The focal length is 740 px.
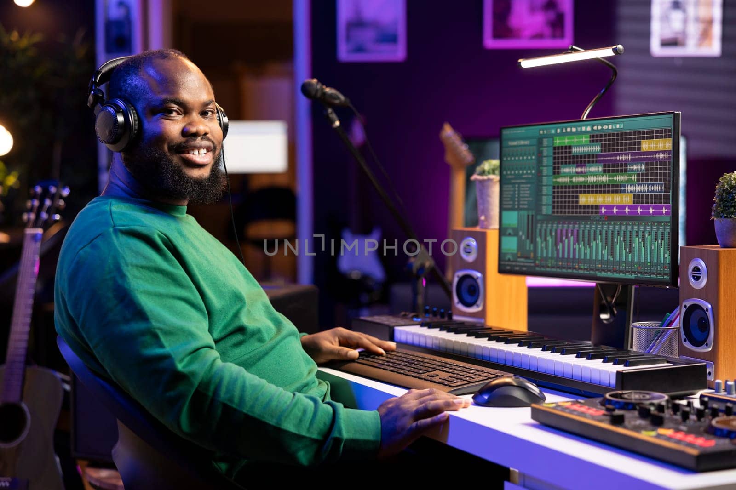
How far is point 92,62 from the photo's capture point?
516 cm

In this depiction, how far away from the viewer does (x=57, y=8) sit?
5184 mm

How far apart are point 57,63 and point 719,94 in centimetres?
449

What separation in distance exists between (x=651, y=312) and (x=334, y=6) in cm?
327

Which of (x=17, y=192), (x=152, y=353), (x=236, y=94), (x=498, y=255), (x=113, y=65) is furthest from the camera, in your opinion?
(x=236, y=94)

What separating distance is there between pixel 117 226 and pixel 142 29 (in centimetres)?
428

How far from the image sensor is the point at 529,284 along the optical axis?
132 inches

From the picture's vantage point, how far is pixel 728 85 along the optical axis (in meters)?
5.01

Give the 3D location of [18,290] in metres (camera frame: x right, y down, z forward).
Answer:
(-1.29, 0.17, 2.73)

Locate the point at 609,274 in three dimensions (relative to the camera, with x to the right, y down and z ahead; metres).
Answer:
(0.53, 0.06, 1.62)

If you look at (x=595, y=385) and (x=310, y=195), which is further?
(x=310, y=195)

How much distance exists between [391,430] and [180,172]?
62cm

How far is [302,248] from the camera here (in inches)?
200

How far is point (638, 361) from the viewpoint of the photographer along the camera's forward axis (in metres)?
1.32

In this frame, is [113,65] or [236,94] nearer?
[113,65]

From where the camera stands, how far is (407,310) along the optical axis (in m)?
3.66

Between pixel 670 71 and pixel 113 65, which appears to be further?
pixel 670 71

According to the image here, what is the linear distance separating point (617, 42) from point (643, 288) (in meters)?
2.97

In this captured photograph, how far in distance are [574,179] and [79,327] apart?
43.8 inches

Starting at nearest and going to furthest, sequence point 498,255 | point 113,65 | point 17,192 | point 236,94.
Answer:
point 113,65, point 498,255, point 17,192, point 236,94

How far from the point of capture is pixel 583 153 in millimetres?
1684

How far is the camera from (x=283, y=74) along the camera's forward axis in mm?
8859

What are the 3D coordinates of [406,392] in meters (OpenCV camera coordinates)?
(0.07, 0.27, 1.33)
